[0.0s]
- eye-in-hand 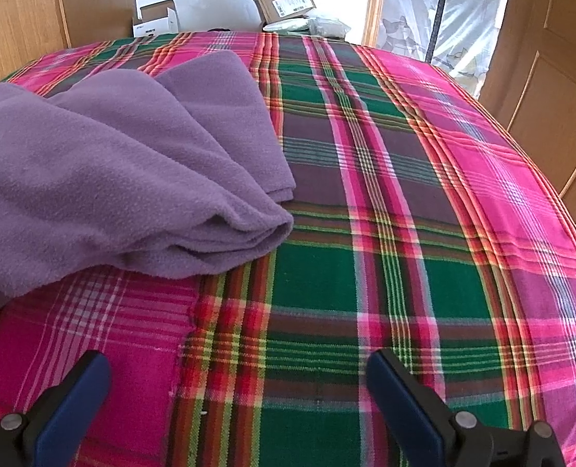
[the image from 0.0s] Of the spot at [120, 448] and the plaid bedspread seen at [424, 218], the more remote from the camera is the plaid bedspread seen at [424, 218].
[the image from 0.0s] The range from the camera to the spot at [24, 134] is 0.099 m.
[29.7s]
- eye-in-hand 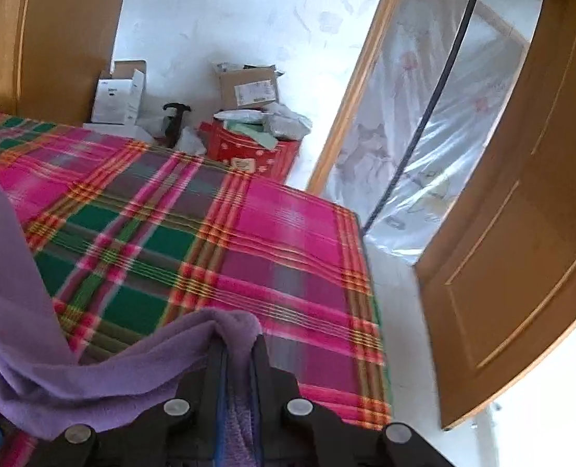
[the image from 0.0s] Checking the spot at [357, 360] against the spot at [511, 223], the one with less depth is the spot at [357, 360].
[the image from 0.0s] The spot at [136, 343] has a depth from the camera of 0.111 m.
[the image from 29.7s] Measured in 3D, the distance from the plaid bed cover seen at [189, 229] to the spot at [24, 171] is 0.212 m.
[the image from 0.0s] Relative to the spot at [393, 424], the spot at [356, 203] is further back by 0.098 m.
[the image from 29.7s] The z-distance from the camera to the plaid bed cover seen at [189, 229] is 0.283 m.
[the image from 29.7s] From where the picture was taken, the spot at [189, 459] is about 0.054 m away.
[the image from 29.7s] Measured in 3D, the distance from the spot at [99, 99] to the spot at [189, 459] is 1.335 m.
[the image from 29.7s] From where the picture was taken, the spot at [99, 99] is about 1.025 m away.
